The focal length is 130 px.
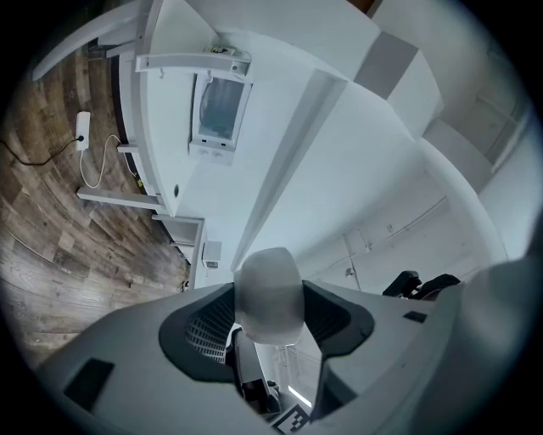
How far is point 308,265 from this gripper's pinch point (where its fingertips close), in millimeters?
3073

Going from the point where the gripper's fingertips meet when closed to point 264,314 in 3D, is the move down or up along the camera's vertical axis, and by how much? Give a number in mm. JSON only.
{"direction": "down", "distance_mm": 24}

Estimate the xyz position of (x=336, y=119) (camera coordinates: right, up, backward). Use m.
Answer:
(0.398, 0.589, -0.612)

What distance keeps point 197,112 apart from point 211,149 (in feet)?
0.61

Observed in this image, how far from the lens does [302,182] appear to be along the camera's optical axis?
3.371 feet

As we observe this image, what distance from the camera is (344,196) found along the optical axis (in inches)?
48.74

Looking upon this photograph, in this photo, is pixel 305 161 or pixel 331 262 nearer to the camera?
pixel 305 161

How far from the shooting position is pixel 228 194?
4.116 ft

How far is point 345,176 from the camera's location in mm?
1004

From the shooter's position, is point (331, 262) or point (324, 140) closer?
point (324, 140)

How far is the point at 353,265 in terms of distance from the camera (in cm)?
176.6

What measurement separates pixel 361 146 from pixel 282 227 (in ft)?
3.94

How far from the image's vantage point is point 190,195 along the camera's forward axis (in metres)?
1.19

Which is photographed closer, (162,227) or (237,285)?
(237,285)

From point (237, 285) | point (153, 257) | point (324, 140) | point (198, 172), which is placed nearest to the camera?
point (237, 285)

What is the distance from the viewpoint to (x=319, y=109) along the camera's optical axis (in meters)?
0.68

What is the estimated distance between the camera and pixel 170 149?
37.1cm

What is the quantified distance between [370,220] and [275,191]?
153.4 centimetres

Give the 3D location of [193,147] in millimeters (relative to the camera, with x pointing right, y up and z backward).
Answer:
(-385, 344, -532)

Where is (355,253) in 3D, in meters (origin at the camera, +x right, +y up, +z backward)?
(1.352, -0.593, -1.788)

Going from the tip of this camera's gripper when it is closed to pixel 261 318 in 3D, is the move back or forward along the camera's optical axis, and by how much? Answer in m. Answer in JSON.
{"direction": "back", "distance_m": 0.024}

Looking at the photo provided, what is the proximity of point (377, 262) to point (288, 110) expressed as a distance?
2.06m

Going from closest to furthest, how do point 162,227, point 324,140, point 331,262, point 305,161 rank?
point 324,140
point 305,161
point 162,227
point 331,262

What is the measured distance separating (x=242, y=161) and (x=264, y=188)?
1.162ft

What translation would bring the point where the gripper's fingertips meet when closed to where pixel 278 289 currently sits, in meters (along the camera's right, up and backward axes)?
(-0.002, -0.003, 0.019)

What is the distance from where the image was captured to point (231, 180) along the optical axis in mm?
1117

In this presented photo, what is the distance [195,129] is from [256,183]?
2.402 ft
